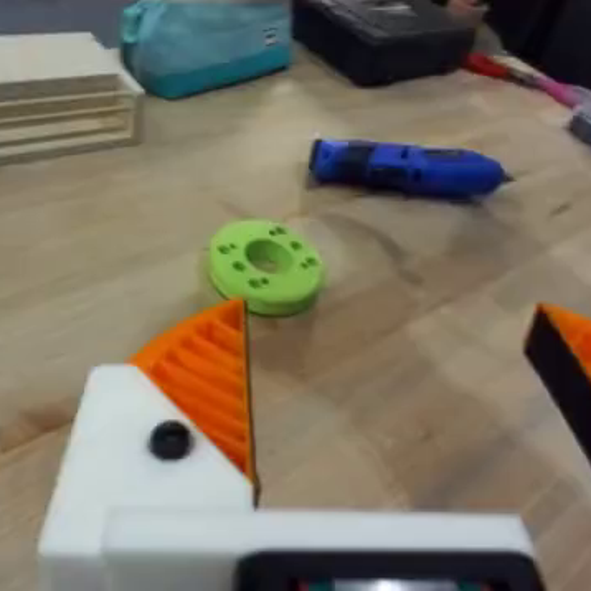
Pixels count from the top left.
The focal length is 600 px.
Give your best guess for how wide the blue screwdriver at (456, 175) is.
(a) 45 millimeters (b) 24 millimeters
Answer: a
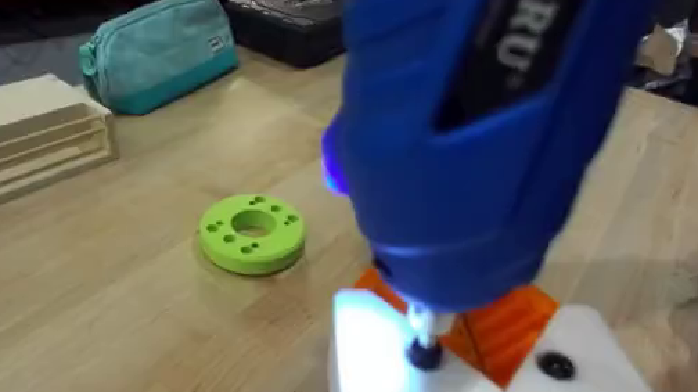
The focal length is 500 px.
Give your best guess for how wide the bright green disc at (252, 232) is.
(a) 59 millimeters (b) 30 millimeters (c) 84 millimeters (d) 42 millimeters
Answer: c
